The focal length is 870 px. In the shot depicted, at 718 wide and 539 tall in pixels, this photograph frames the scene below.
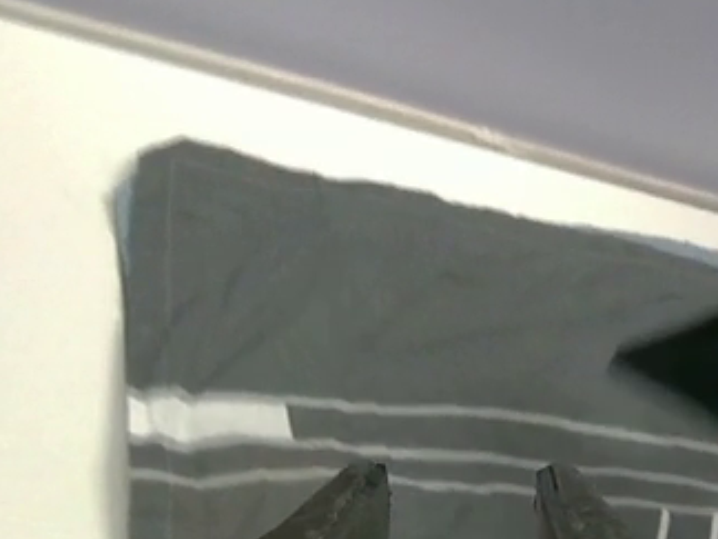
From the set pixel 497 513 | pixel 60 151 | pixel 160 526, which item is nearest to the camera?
pixel 160 526

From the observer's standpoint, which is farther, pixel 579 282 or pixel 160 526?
pixel 579 282

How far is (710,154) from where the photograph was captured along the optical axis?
0.831 m

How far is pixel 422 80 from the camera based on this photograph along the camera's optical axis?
29.09 inches

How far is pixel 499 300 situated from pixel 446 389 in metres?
0.103

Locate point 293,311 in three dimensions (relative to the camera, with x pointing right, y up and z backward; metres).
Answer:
(-0.038, -0.026, -0.535)

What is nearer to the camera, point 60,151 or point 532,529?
point 532,529

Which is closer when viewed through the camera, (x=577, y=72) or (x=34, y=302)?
(x=34, y=302)

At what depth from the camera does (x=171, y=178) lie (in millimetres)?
575

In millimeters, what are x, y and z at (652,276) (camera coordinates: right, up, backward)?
(244, -4, -701)

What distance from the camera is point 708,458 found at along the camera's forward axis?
57.4 centimetres

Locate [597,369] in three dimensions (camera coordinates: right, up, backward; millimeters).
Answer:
(168, -69, -594)

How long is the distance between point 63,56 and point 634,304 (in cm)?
44.4

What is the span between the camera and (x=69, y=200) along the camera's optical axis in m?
0.547

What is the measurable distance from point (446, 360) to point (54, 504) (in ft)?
0.801

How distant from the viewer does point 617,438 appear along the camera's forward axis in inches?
21.96

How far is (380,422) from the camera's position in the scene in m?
0.501

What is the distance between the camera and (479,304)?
1.965ft

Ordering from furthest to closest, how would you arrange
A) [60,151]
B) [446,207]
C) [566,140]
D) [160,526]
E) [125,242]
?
[566,140] → [446,207] → [60,151] → [125,242] → [160,526]

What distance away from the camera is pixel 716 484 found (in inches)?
22.13

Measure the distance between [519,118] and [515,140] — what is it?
2.0 centimetres

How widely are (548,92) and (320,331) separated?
1.148ft

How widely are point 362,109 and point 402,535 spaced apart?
38.2cm
